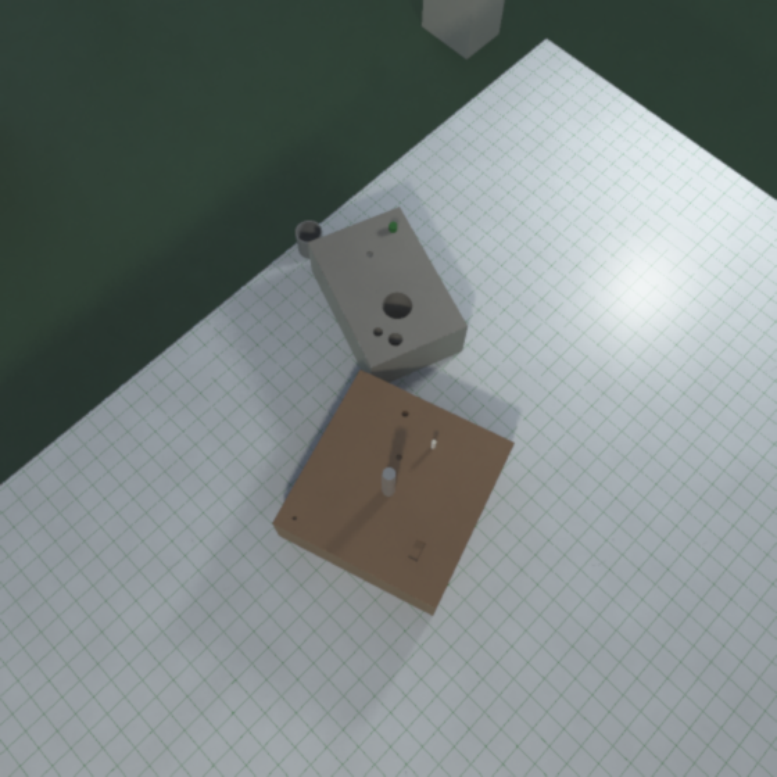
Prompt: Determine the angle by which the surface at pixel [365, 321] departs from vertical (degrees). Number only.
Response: 90

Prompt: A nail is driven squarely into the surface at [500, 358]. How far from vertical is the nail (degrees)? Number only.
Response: 0

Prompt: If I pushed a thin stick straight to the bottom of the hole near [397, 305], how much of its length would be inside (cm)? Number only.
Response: 4.9

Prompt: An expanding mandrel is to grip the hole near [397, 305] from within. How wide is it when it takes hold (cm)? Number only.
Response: 3.8

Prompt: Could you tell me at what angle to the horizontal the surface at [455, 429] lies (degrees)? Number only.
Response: 0

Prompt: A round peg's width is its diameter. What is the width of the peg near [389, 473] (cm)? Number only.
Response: 1.4

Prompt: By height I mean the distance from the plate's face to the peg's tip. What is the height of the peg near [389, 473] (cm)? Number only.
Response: 6.6

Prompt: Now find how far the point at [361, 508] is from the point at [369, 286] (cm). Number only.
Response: 28.2

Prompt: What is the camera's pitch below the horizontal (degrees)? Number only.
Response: 67

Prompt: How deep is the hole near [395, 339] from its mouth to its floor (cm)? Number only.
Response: 2.7

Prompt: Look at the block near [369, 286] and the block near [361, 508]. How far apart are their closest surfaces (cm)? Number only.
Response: 0.6

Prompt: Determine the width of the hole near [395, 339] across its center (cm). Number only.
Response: 1.8

